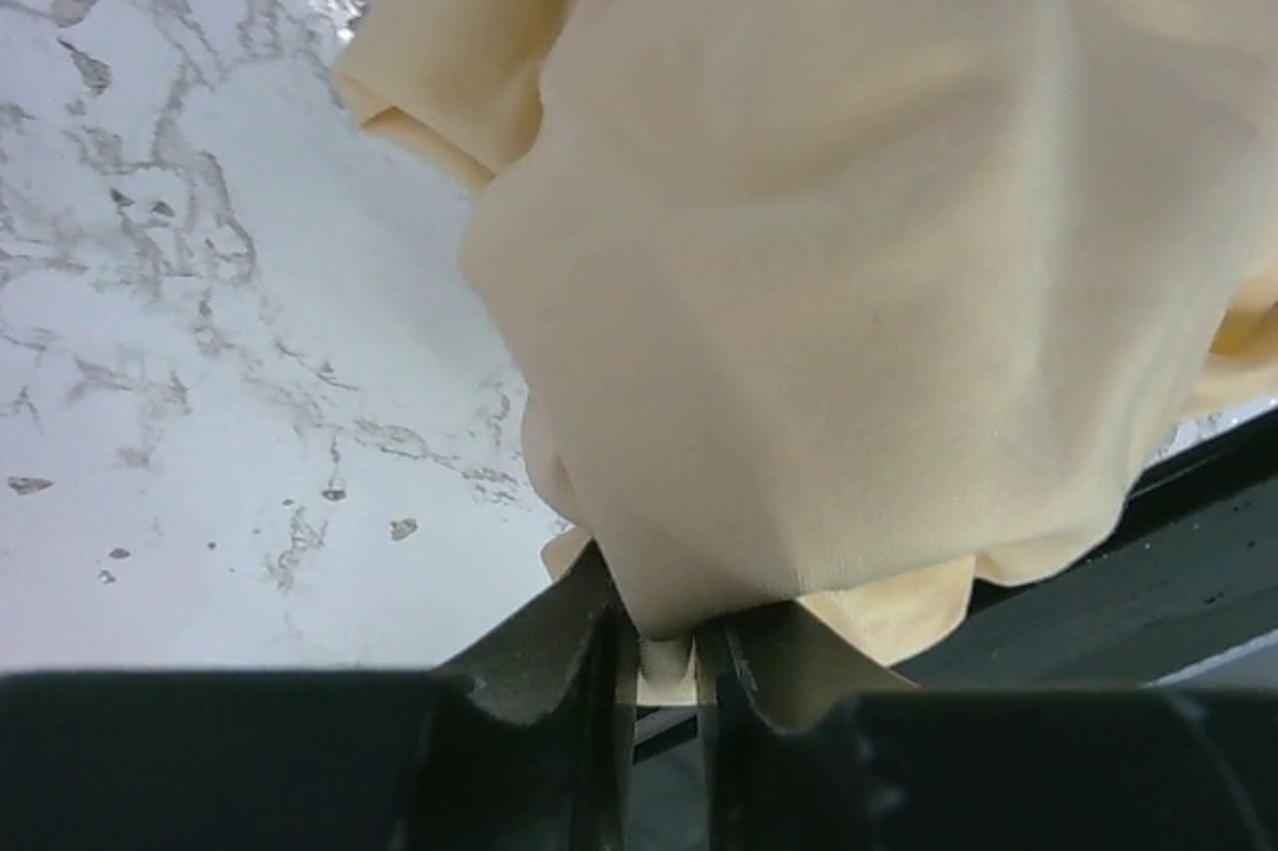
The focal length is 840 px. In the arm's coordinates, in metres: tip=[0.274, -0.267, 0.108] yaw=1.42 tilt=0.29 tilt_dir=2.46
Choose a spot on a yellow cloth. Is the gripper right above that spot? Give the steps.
Yellow cloth: at (888, 208)
Spot straight below the gripper: (665, 521)
Error right in the image ≈ 0.028 m
Error up in the image ≈ 0.062 m
Image right, in the arm's axes = (cos(yaw), sin(yaw)) = (cos(1.42), sin(1.42)) = (0.150, 0.989)
Image up, in the arm's axes = (-sin(yaw), cos(yaw)) = (-0.989, 0.150)
Move = error right × image right + error up × image up = 0.028 × (0.150, 0.989) + 0.062 × (-0.989, 0.150) = (-0.057, 0.037) m
New position = tip + move = (0.274, -0.267) + (-0.057, 0.037) = (0.217, -0.230) m
Distance to move = √((-0.057)² + 0.037²) = 0.068 m
Lined up (within 0.02 m)? 0.068 ≥ 0.02, so no
